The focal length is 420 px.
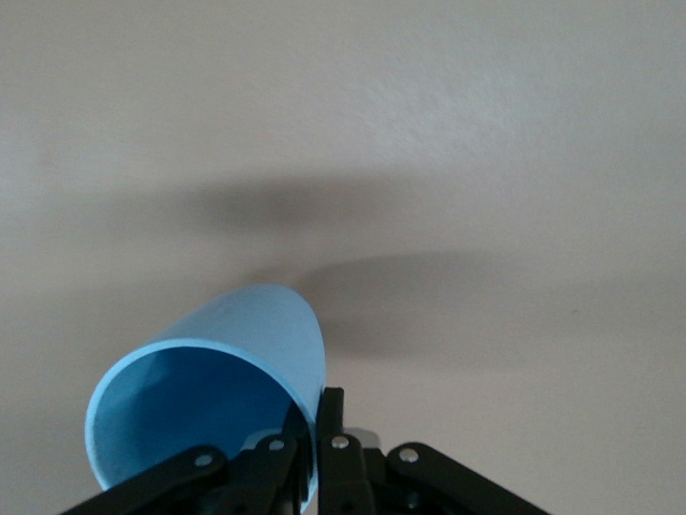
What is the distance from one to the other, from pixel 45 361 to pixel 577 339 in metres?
0.36

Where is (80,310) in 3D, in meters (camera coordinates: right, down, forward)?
(-0.179, 0.035, 0.278)

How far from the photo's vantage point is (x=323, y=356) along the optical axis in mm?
186

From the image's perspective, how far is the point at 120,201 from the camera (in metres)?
0.26

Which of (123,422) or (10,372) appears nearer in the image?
(123,422)

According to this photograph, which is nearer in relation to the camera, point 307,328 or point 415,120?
point 307,328

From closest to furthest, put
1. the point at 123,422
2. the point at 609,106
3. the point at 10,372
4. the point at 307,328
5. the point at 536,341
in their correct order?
the point at 123,422 < the point at 307,328 < the point at 609,106 < the point at 536,341 < the point at 10,372

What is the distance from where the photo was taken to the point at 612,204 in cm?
24.5

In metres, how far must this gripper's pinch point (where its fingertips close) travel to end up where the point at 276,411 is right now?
0.04

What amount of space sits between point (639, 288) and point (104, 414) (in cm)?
29.1

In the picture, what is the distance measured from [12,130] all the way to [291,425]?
0.26 metres

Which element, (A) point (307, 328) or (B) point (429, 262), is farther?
(B) point (429, 262)

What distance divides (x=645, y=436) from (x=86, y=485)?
1.329ft

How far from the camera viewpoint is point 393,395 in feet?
0.92

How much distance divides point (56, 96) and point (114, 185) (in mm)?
60

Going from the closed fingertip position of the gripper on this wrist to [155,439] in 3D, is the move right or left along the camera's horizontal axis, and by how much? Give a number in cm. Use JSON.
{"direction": "left", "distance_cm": 6.1}

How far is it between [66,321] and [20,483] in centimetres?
14.3

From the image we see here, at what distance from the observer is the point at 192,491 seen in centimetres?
10.1

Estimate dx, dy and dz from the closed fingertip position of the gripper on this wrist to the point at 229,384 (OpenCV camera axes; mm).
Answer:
(-45, 0, 35)

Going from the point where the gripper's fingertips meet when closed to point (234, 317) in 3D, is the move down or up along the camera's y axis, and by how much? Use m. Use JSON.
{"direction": "up", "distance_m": 0.039}

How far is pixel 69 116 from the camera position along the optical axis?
0.25m

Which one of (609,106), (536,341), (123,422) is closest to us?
(123,422)

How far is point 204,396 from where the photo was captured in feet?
0.61

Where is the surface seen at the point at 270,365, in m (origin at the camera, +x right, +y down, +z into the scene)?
(-0.023, 0.032, 0.125)

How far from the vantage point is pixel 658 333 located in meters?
0.26

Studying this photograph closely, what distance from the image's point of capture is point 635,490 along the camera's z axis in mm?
290

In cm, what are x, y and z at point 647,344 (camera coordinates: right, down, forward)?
(19.5, 5.5, 26.4)
